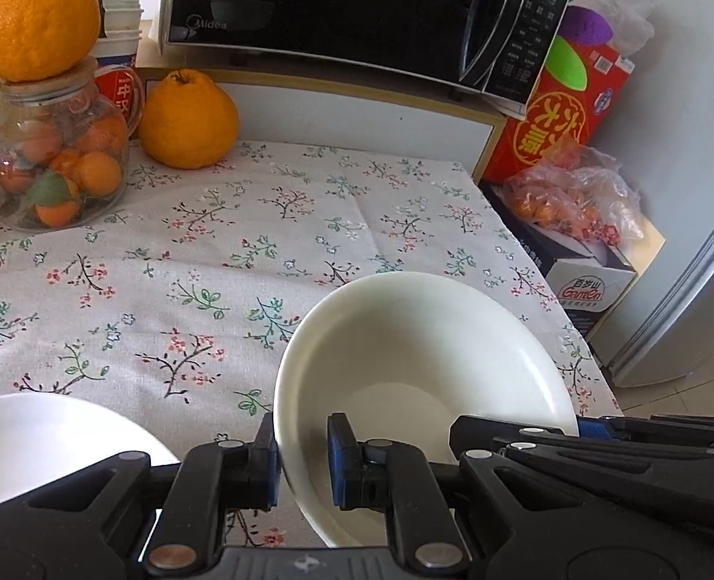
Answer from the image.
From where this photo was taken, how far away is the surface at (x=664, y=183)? Maybe 0.691m.
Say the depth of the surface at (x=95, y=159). The surface at (x=95, y=159) sits about 0.310m away.
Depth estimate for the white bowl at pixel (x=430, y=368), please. Maybe 0.180m.
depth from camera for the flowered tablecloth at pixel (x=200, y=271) Its depth is about 0.307m.
